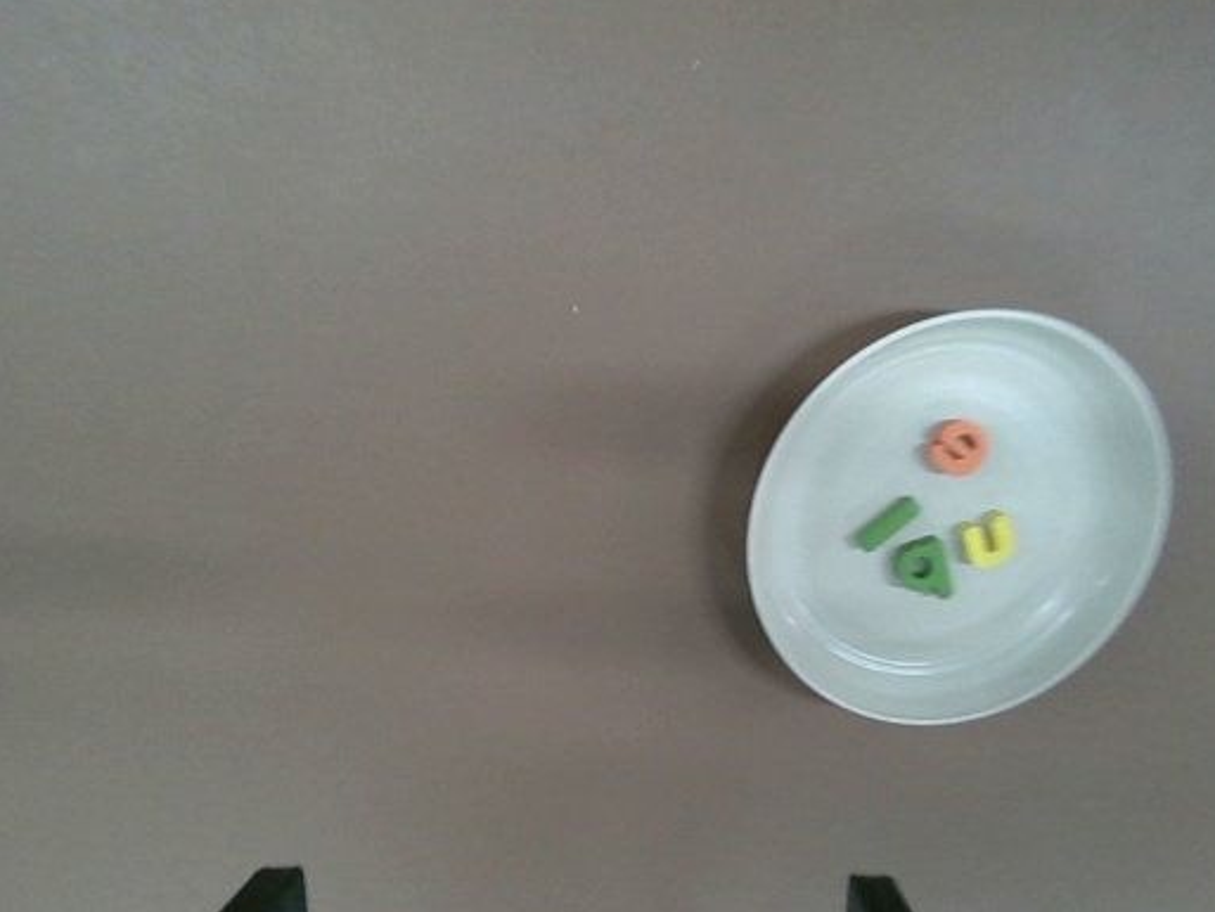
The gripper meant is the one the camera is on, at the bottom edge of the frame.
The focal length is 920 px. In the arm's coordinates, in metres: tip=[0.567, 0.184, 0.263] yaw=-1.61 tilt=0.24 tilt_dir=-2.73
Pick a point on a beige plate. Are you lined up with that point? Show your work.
Beige plate: pixel (1055, 636)
Spot straight below the gripper: (551, 502)
Error right in the image ≈ 0.245 m
Error up in the image ≈ -0.075 m
Image right, in the arm's axes = (cos(yaw), sin(yaw)) = (cos(-1.61), sin(-1.61)) = (-0.039, -0.999)
Image up, in the arm's axes = (-sin(yaw), cos(yaw)) = (0.999, -0.039)
Move = error right × image right + error up × image up = 0.245 × (-0.039, -0.999) + (-0.075) × (0.999, -0.039) = (-0.084, -0.242) m
New position = tip + move = (0.567, 0.184) + (-0.084, -0.242) = (0.483, -0.058) m
Length of the move = √((-0.084)² + (-0.242)²) = 0.256 m
Lined up (within 0.02 m)? 0.256 ≥ 0.02, so no
